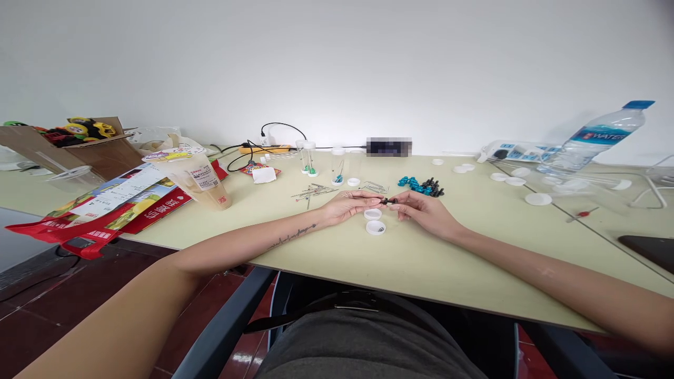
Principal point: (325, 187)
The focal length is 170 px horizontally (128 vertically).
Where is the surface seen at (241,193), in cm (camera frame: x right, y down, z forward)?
(-22.5, 2.2, 44.6)

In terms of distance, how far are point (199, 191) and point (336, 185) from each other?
12.24 inches

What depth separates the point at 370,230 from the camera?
1.015 feet

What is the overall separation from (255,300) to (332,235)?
213mm

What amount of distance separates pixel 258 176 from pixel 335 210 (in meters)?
0.314

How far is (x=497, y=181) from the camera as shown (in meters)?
0.456

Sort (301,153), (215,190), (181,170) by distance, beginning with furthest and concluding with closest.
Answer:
(301,153), (215,190), (181,170)

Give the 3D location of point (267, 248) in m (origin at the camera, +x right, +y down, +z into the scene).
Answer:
(-0.094, 0.132, 0.268)

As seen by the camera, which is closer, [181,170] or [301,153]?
[181,170]

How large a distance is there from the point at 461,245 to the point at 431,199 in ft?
0.330

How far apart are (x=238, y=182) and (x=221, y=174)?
7.0 centimetres

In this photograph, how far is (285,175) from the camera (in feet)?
1.740

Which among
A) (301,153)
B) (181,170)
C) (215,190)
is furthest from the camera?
(301,153)

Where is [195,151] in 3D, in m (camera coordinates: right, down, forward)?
(-0.226, -0.083, 0.291)

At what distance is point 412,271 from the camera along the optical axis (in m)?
0.240

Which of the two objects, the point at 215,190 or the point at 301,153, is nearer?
the point at 215,190

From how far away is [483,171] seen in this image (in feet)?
1.675

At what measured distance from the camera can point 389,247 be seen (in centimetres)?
27.2

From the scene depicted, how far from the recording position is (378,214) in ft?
1.163

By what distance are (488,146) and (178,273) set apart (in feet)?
2.857

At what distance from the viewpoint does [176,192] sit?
0.420 metres

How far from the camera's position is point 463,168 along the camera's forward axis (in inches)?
20.04
